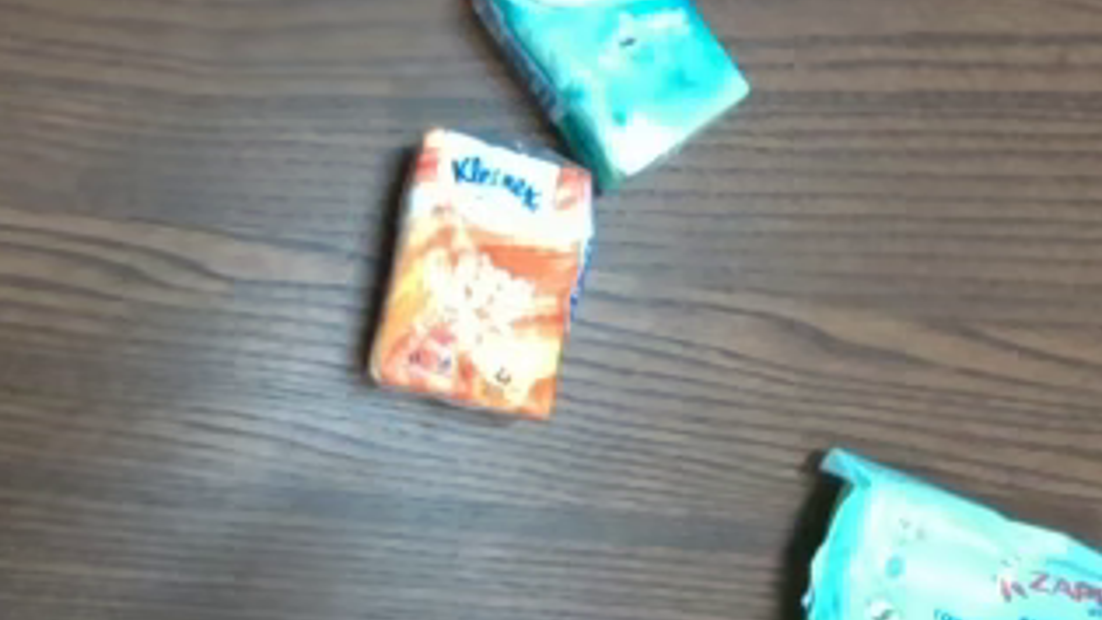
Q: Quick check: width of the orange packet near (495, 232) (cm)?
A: roughly 5.2 cm
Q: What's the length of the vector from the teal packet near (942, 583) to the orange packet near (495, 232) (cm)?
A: Around 17.5 cm, point to point.
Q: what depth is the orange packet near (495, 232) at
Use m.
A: The depth is 0.319 m.
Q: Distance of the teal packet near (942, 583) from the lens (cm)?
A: The camera is 34.4 cm from the teal packet near (942, 583).
